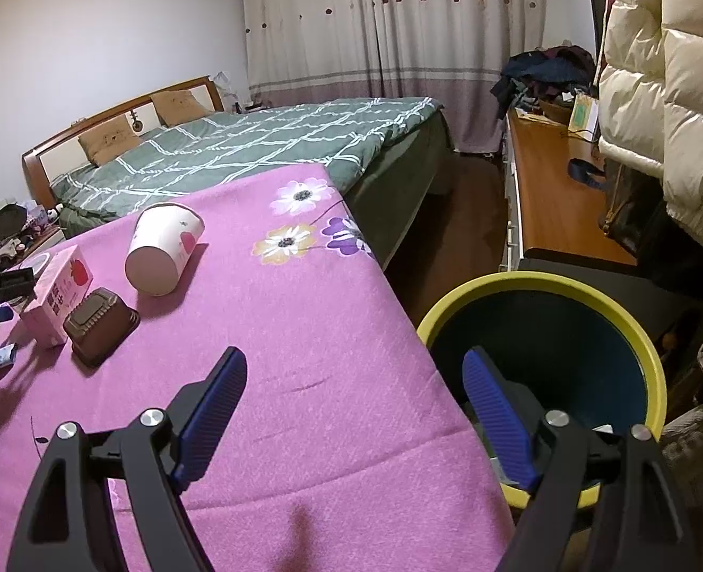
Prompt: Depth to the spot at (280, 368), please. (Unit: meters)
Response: It's roughly 0.20 m from the lens.

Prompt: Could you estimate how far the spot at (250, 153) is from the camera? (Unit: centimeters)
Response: The camera is 130 cm from the spot at (250, 153).

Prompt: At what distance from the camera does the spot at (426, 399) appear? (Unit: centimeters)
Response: It's about 17 cm away.

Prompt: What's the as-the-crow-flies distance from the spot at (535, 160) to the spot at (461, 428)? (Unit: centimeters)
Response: The distance is about 106 cm.

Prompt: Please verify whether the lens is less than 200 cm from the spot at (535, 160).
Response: Yes

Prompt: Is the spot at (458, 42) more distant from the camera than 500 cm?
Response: No

